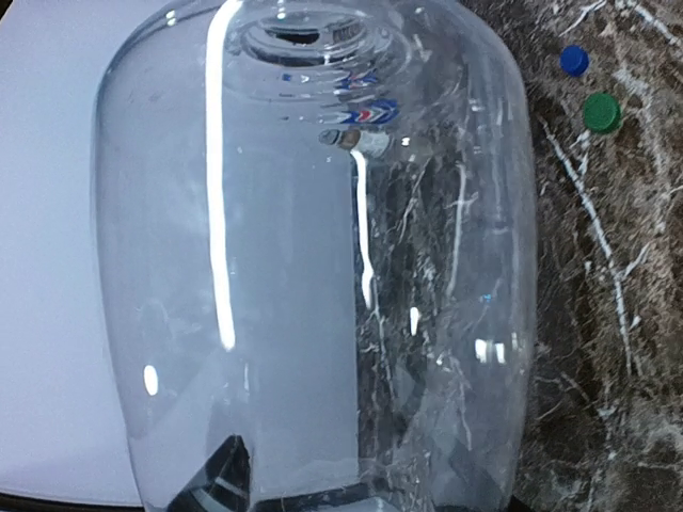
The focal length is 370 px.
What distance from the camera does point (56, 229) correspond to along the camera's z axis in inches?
21.31

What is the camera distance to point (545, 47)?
314mm

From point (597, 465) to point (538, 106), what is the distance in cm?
37.0

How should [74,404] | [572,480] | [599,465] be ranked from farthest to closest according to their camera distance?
[74,404] → [572,480] → [599,465]

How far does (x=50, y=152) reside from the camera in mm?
553

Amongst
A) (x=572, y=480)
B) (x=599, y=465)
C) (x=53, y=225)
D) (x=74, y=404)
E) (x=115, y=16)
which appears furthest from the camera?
(x=115, y=16)

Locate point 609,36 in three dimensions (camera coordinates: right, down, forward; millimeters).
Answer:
(269, -213, 238)

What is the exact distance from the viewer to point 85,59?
0.602m

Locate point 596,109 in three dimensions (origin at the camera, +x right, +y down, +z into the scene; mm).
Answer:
(246, -138, 262)

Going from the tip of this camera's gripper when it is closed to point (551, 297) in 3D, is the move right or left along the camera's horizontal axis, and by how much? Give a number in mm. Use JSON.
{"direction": "right", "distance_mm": 215}

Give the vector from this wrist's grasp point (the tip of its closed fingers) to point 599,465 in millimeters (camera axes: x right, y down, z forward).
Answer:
(243, 138, 144)

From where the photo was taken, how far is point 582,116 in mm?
284

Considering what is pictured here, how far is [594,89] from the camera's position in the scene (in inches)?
10.46

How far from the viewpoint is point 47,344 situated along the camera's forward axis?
501 mm

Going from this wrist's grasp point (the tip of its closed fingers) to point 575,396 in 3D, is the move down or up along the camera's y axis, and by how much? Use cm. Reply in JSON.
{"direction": "down", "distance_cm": 7.8}

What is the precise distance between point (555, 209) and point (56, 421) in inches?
31.96

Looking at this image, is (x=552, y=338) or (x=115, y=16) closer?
(x=552, y=338)

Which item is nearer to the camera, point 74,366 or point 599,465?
point 599,465

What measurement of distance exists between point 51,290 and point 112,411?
24.2 cm

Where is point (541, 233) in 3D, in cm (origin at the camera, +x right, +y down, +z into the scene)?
(21.5, -2.5, 33.5)

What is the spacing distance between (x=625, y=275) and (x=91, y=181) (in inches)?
31.62

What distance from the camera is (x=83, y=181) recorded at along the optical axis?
576mm

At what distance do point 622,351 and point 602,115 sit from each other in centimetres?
21.2

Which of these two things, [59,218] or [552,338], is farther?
[59,218]

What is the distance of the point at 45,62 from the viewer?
560 millimetres

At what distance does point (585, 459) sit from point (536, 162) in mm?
306

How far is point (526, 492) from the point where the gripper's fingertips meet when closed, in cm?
36.0
